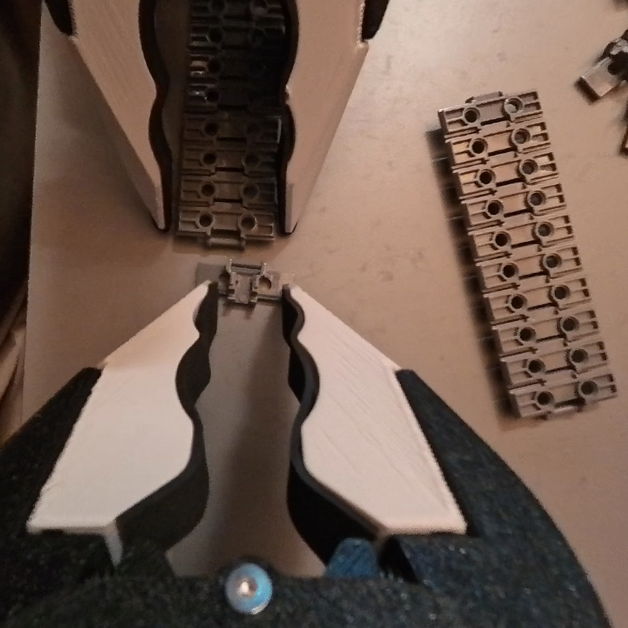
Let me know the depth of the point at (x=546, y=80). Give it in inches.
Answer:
Roughly 7 in.
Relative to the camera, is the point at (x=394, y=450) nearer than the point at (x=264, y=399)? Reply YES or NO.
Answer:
YES.
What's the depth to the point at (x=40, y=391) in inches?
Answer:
Roughly 6 in.
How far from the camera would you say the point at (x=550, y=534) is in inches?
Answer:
Roughly 3 in.
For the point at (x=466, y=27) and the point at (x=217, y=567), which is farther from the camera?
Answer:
The point at (x=466, y=27).
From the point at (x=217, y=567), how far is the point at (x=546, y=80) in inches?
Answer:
Roughly 9 in.
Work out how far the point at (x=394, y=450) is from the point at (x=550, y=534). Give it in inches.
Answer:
Roughly 1 in.
